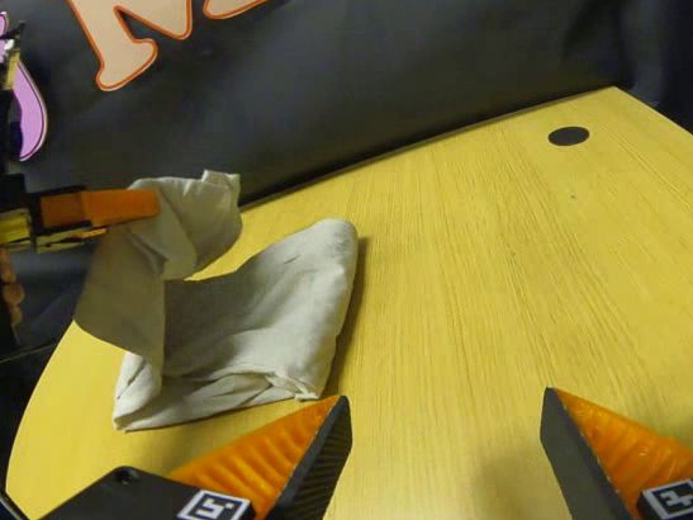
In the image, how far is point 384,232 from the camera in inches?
18.65

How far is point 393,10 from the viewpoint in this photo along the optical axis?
0.46 metres

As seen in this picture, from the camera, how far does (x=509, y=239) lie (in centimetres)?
36.4

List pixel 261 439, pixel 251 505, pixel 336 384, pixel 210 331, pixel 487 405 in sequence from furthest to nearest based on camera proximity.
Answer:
pixel 210 331 > pixel 336 384 > pixel 487 405 > pixel 261 439 > pixel 251 505

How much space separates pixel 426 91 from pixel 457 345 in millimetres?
436

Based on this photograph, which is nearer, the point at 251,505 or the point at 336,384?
the point at 251,505

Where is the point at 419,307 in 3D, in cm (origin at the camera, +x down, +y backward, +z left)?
(4.8, -35.4, -6.4)

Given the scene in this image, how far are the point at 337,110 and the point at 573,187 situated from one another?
0.37m

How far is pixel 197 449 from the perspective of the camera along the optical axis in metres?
0.33

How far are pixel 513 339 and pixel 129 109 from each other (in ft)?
2.14

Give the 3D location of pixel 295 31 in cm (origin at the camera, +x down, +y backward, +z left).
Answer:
(-35.9, -49.0, 9.0)

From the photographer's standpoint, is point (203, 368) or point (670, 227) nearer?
point (670, 227)

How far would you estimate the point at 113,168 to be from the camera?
623mm

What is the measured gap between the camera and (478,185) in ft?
1.50

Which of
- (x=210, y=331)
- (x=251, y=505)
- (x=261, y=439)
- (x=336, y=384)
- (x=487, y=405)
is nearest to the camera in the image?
(x=251, y=505)

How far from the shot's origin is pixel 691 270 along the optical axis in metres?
0.23

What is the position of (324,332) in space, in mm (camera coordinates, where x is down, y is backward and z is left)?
(70, -344, 20)

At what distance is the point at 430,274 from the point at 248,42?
1.476ft

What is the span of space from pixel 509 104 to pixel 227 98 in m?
0.44

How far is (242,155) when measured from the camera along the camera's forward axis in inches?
25.15

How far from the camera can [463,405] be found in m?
0.26

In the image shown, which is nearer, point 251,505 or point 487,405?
point 251,505

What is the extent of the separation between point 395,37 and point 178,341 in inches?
20.62
